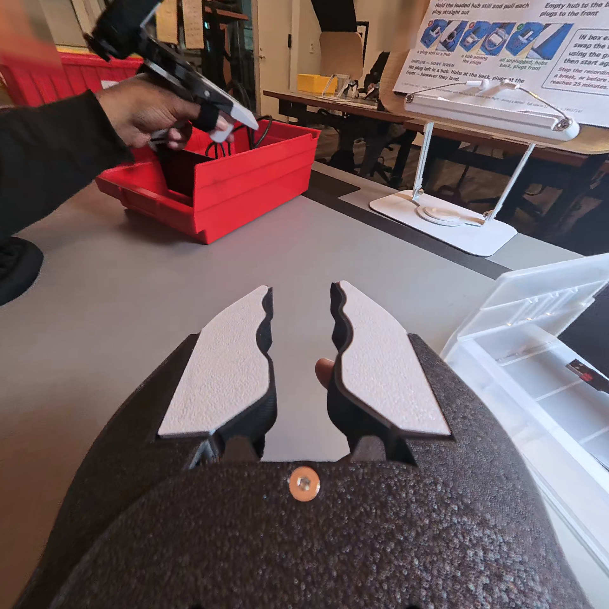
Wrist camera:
The range from the camera to the surface at (589, 458) is 132 millimetres.
In camera coordinates, the surface at (439, 432) has a depth of 62 millimetres.
The distance from the camera to the surface at (47, 515) is 140 millimetres.
